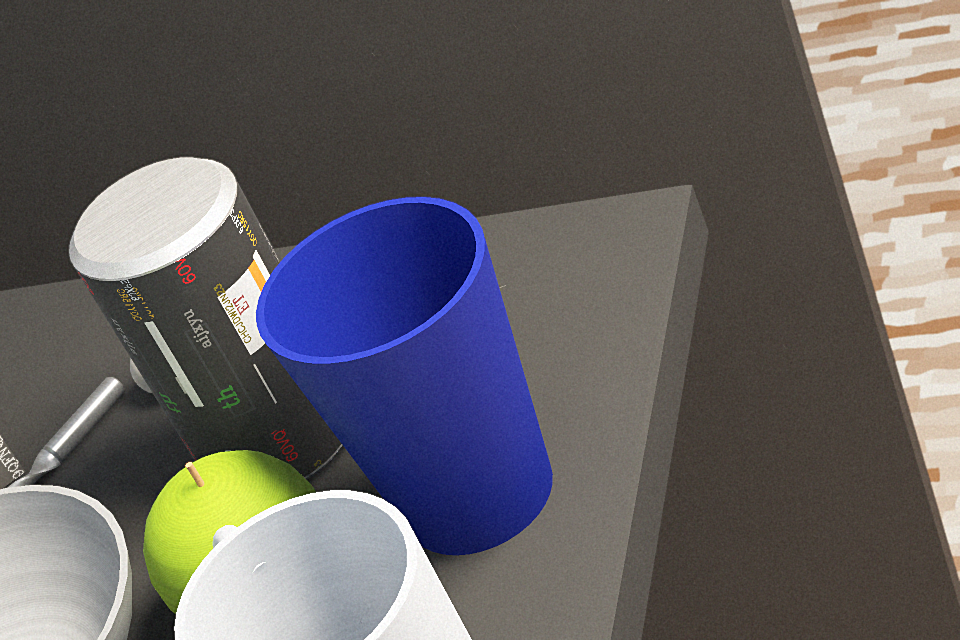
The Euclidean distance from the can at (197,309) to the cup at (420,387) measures 105 mm.
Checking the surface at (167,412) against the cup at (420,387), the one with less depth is the cup at (420,387).
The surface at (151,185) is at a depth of 715 mm.
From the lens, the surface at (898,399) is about 1149 mm away.
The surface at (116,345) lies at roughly 868 mm from the camera.
